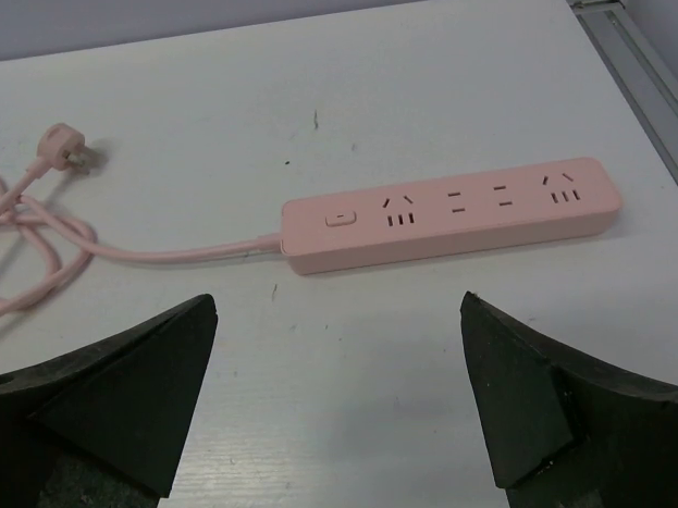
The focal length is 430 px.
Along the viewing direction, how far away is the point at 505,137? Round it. Estimated at 32 centimeters.
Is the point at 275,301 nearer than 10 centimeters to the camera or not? No
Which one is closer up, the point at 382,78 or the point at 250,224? Should be the point at 250,224.
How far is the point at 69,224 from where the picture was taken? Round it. Around 33 centimeters.
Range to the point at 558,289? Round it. I'd say 25 centimeters.
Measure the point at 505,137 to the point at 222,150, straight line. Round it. ~22 centimeters
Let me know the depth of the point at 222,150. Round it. Roughly 35 centimeters.
